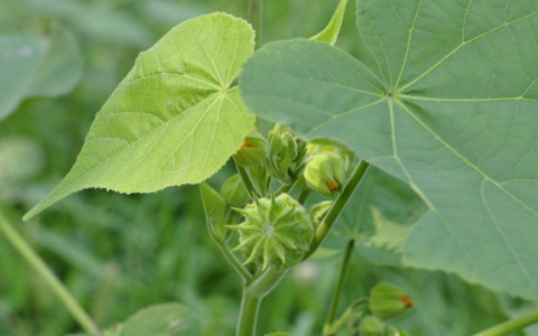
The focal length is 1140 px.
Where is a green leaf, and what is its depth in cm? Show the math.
Position in the image: (168, 114)
Edge pixels: (29, 217), (251, 29)
Size in the image = √((251 - 29)² + (217 - 29)²) = 291 px
True size ≈ 7.9 cm
Depth = focal length · true size / size in the image = 1140 · 7.9 / 291 = 30.9 cm
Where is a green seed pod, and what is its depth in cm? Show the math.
Position in the image: (275, 232)
Edge pixels: (239, 239), (313, 224)
Size in the image = √((313 - 239)² + (239 - 224)²) = 76 px
True size ≈ 2.0 cm
Depth = focal length · true size / size in the image = 1140 · 2.0 / 76 = 30.0 cm
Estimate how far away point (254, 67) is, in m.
0.276
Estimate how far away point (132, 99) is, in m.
0.312
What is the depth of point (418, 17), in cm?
29.8
